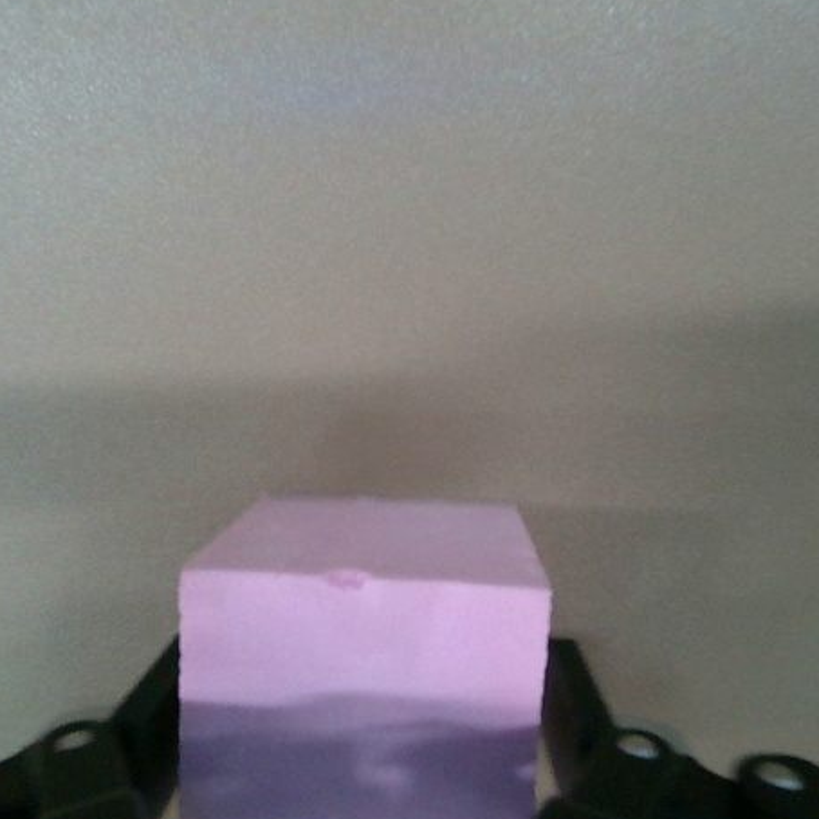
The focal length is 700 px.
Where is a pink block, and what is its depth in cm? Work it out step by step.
Pixel: (365, 637)
Opposite edges: (181, 671), (542, 671)
Span in pixels = 542 − 181 = 361 px
Real span ≈ 6.0 cm
Distance from the camera = focal length × real span ÷ span in pixels = 700 × 6.0 ÷ 361 = 11.6 cm
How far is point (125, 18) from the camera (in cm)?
14.4
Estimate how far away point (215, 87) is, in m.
0.15
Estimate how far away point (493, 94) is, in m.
0.15
